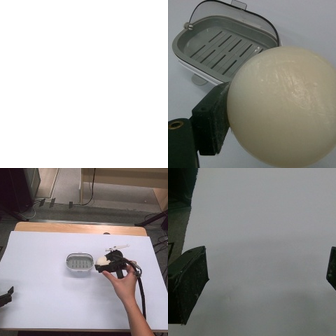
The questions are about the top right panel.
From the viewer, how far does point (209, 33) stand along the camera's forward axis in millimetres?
211

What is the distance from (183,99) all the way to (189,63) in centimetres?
7.4

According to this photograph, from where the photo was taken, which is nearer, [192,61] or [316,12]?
[192,61]

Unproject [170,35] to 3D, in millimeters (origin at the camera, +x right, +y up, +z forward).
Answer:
(-137, 83, 279)

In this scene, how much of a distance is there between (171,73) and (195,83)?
0.048m

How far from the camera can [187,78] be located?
0.235 m

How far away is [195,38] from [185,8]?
0.126 m

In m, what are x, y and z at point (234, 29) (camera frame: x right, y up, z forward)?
(-0.023, 0.072, 0.206)

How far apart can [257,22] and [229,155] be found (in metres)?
0.162

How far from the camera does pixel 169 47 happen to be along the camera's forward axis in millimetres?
269

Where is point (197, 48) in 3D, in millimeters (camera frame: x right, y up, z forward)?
(-66, 43, 197)

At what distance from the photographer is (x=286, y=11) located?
23.0 centimetres

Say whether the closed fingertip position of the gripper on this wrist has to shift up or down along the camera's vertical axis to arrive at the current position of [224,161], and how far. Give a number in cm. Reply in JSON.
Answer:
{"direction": "down", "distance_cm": 8.2}

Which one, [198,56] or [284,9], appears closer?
[198,56]

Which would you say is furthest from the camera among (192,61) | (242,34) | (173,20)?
(173,20)

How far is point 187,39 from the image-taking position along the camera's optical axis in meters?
0.203

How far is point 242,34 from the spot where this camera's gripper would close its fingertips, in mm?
122

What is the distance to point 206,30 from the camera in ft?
0.702

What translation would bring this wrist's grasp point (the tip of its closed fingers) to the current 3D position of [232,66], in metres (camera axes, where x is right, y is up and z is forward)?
(-0.045, 0.026, 0.066)

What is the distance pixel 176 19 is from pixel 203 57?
151mm

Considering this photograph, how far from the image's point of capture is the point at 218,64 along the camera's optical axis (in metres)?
0.179

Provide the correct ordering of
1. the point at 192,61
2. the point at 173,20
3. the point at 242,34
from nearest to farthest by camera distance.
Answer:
1. the point at 192,61
2. the point at 242,34
3. the point at 173,20

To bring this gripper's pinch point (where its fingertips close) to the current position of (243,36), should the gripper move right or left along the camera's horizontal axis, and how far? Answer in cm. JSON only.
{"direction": "left", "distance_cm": 3.4}

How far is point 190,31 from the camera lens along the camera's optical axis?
0.203 m

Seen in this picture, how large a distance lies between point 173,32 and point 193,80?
0.110 m

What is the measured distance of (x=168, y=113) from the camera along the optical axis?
0.222 meters

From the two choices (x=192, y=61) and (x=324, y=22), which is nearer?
(x=192, y=61)
